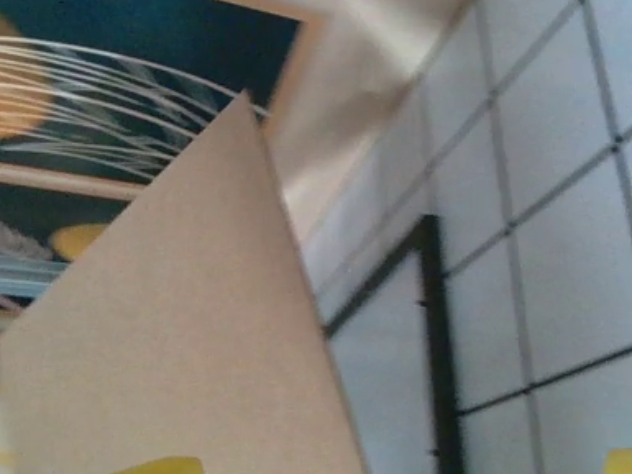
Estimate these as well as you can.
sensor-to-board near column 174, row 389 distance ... 32 cm.
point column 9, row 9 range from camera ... 53 cm.
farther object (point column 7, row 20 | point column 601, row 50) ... Point column 7, row 20.
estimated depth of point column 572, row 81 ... 35 cm.
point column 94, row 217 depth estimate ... 83 cm.
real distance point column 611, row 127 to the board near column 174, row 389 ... 25 cm.
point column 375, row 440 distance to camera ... 56 cm.
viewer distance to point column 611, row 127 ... 31 cm.
